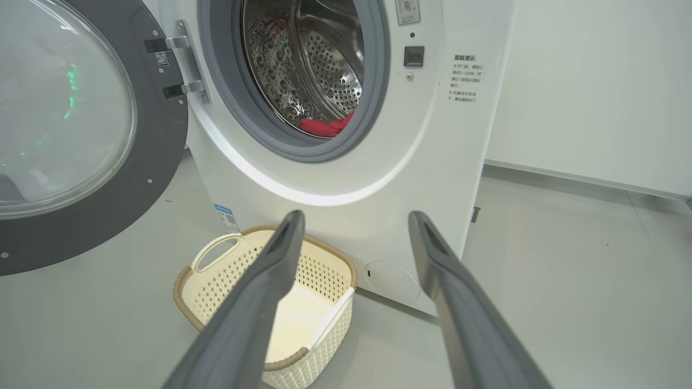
extra depth of the point at (595, 261) over the point at (350, 202) ... 6.0 inches
nearer to lens (the point at (76, 17) / the point at (475, 79)) ... the point at (475, 79)
the point at (371, 255) depth value ... 18.8 inches
d(the point at (86, 19), the point at (475, 79)) ... 19.5 inches
viewer distance to the point at (424, 165) ... 13.4 inches
the point at (86, 19) observed depth ... 12.9 inches
